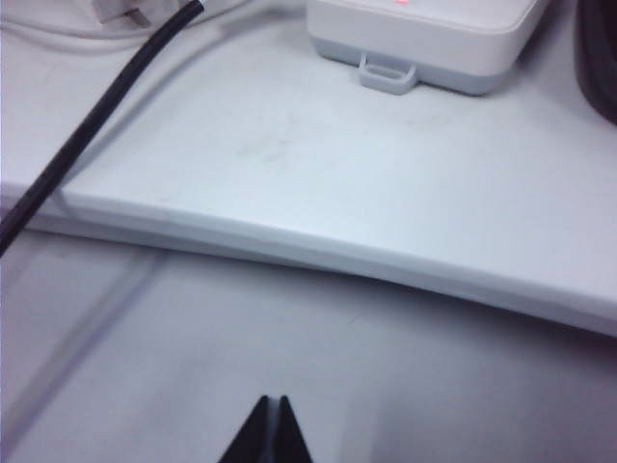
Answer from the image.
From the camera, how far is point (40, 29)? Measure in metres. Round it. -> 0.23
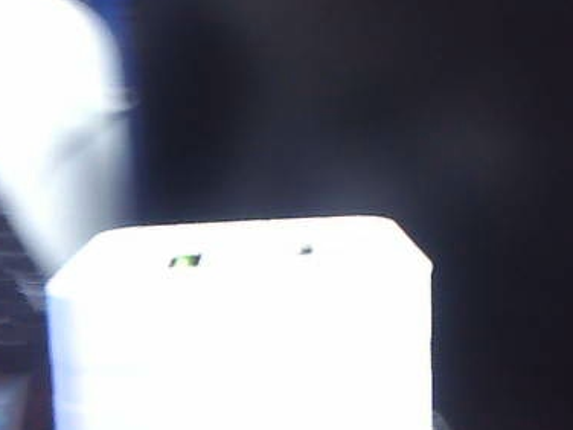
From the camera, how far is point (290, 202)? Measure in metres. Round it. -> 0.39
